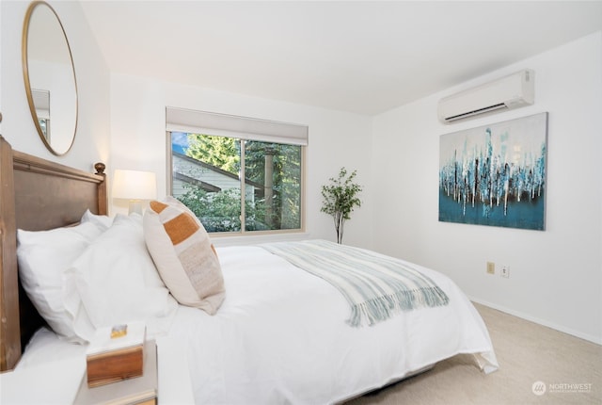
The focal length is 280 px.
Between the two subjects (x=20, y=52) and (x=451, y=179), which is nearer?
(x=20, y=52)

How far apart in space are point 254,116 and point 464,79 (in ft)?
8.09

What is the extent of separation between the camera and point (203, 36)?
2285mm

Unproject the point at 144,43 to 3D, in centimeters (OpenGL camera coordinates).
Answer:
(-134, 136, -240)

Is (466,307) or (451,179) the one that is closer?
(466,307)

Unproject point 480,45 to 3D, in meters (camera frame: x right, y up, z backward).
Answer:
(1.53, 1.34, -2.39)

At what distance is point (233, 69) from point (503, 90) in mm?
2606

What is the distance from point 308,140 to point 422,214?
72.6 inches

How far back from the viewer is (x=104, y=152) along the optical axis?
2.68 meters

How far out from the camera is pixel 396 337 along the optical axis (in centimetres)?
140

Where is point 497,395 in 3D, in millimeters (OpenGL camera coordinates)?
(1093, -1072, -1560)

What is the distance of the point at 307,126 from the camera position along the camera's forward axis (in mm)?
3990

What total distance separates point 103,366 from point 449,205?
3.47 metres

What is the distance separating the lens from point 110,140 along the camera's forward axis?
9.73ft

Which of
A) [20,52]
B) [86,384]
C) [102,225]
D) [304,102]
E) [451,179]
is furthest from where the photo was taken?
[304,102]

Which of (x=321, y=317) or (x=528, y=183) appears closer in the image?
(x=321, y=317)

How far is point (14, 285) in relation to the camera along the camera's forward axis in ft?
2.67

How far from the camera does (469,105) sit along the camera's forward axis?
9.50ft

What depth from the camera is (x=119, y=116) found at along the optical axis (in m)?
3.00

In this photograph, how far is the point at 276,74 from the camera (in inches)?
118

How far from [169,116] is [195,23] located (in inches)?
52.9

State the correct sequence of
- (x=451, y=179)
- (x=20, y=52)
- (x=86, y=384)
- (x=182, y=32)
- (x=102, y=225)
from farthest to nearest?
(x=451, y=179) > (x=182, y=32) > (x=102, y=225) > (x=20, y=52) > (x=86, y=384)

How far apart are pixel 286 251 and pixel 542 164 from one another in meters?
2.39
